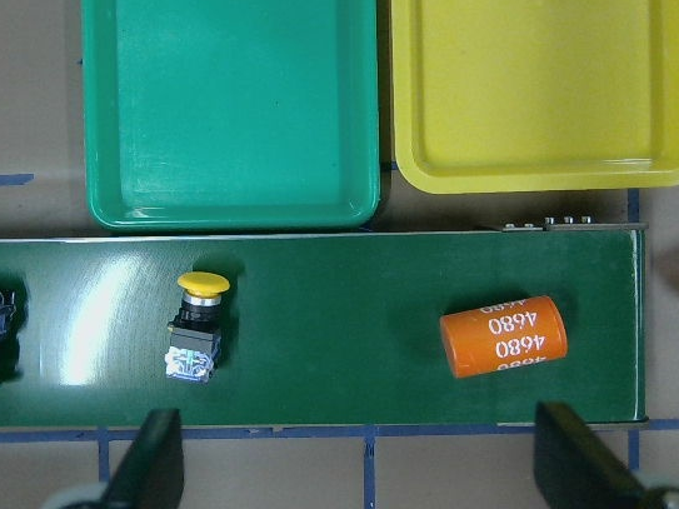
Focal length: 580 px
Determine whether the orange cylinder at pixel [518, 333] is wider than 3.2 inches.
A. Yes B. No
B
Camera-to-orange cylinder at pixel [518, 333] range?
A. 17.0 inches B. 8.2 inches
A
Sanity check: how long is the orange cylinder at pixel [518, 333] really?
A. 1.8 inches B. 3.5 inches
B
